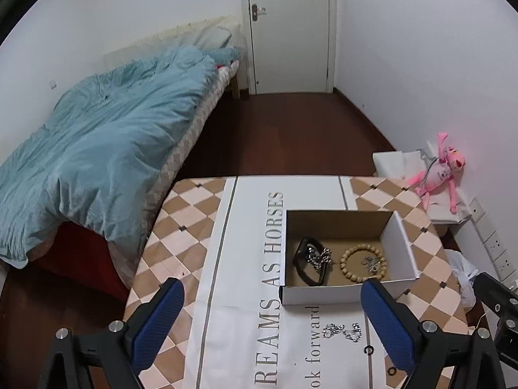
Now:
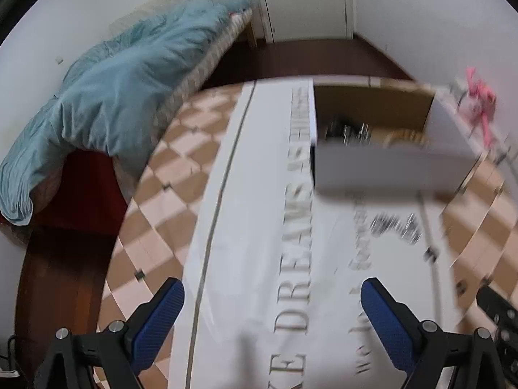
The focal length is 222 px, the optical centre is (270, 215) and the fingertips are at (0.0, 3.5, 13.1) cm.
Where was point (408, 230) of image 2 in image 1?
[352, 332]
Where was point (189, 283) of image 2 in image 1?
[189, 367]
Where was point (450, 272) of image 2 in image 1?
[384, 361]
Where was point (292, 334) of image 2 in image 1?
out of view
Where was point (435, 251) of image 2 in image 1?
[372, 346]
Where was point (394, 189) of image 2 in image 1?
[344, 303]
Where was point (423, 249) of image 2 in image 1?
[364, 345]
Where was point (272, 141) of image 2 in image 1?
[250, 253]
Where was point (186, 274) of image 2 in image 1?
[187, 361]
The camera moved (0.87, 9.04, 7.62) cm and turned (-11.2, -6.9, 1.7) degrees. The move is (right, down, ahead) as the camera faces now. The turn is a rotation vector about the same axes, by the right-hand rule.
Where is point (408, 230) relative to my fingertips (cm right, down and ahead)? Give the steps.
Same point in image 1: (352, 332)
Lens distortion: too large to triangulate
Depth by eye ≈ 19.3 cm
Right of the camera ≈ 13.9 cm
Down from the camera ≈ 1.5 cm
Offset = (right, down, depth) - fingertips = (13.9, 1.5, 19.3) - (0.0, 3.5, 13.1) = (13.9, -2.0, 6.2) cm
Between the fingers? no
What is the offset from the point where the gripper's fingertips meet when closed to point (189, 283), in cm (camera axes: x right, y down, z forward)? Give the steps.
Same point in image 1: (189, 367)
Lens distortion: too large to triangulate
Depth by eye ≈ 20.2 cm
Right of the camera ≈ -8.1 cm
Down from the camera ≈ 6.7 cm
Offset = (right, down, depth) - fingertips = (-8.1, 6.7, 20.2) - (0.0, 3.5, 13.1) = (-8.1, 3.2, 7.1) cm
Between the fingers? no
